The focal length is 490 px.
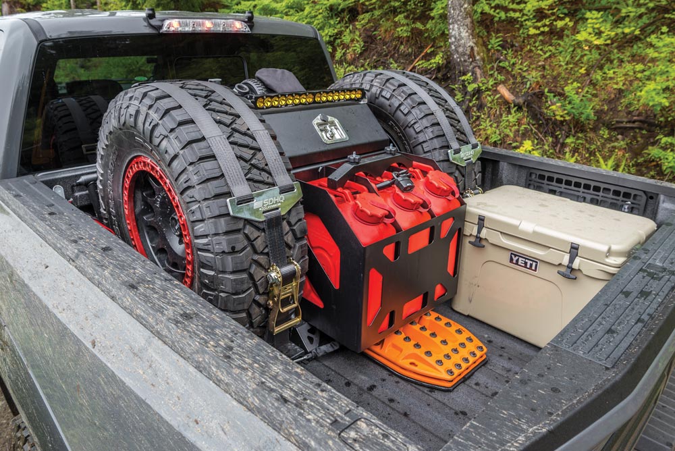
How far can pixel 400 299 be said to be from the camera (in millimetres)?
2070

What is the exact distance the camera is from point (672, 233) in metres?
1.88

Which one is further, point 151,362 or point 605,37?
point 605,37

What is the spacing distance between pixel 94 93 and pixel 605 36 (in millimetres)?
5924

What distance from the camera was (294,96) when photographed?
231 centimetres

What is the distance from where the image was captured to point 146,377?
111cm

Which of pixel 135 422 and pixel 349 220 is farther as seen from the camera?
pixel 349 220

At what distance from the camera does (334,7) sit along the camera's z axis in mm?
9023

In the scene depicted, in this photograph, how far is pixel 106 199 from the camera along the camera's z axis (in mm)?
2258

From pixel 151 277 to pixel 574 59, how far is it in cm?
658

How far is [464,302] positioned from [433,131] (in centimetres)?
92

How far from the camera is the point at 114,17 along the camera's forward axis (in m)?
2.56

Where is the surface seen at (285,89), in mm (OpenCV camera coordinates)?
(-268, -705, 2539)

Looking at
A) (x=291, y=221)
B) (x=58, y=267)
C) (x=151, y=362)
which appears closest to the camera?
(x=151, y=362)

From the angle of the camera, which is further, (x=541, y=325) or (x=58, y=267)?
(x=541, y=325)

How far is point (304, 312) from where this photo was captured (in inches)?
86.6

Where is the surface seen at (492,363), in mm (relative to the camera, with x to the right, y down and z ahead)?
(696, 621, 2203)

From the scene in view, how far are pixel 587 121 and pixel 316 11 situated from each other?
5435mm

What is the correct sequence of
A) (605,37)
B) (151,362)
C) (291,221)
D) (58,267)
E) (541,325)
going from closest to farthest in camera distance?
(151,362) < (58,267) < (291,221) < (541,325) < (605,37)

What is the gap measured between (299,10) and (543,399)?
9.77 metres

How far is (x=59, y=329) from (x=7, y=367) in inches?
50.7

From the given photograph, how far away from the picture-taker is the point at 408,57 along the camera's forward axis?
800cm

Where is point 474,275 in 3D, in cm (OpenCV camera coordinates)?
(69, 25, 248)
